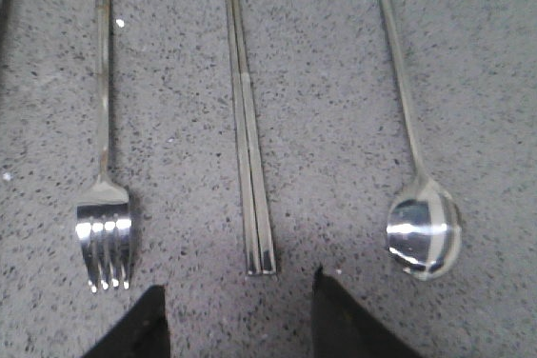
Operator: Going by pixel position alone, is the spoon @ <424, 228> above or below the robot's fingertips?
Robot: Above.
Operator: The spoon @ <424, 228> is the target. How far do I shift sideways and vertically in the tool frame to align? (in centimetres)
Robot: 9 centimetres to the right, then 3 centimetres down.
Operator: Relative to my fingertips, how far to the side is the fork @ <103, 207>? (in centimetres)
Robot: 6 centimetres to the left.
